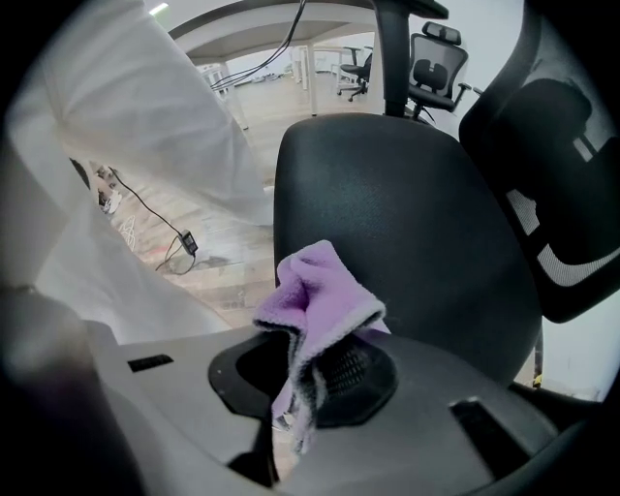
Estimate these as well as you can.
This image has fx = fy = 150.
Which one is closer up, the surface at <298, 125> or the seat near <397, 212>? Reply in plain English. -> The seat near <397, 212> is closer to the camera.
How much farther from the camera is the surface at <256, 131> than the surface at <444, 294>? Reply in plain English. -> Estimated 40 inches.
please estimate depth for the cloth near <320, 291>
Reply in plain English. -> Close to 4 inches.
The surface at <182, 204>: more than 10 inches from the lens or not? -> yes
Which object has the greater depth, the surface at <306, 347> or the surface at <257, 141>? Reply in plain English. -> The surface at <257, 141> is the farther one.
